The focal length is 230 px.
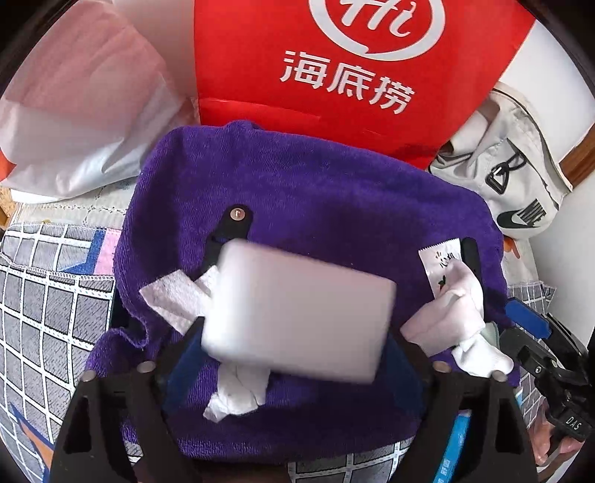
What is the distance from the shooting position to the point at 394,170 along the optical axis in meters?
0.177

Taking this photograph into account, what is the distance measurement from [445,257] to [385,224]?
0.075m

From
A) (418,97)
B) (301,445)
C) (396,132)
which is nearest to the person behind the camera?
(301,445)

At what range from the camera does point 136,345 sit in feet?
0.289

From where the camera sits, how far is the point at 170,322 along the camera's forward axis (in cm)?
10.6

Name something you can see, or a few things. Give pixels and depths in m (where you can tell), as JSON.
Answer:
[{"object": "pale grey block", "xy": [298, 308], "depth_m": 0.093}, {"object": "white plastic bag", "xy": [82, 112]}, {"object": "purple towel", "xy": [316, 193], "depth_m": 0.180}]

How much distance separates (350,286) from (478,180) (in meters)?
0.230

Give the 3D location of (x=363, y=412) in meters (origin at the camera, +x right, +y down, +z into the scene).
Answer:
(0.046, 0.103, 0.122)

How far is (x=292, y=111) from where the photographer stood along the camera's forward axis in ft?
0.496

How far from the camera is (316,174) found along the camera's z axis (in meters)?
0.177

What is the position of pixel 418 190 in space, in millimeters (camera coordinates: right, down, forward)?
(120, -66, 191)

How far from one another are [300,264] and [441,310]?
9.9cm

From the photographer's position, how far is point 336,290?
3.77 inches

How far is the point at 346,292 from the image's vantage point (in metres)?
0.096

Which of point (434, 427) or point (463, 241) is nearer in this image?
point (434, 427)

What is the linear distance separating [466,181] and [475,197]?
0.022 metres

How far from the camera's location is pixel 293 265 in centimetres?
9.7

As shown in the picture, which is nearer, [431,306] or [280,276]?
[280,276]
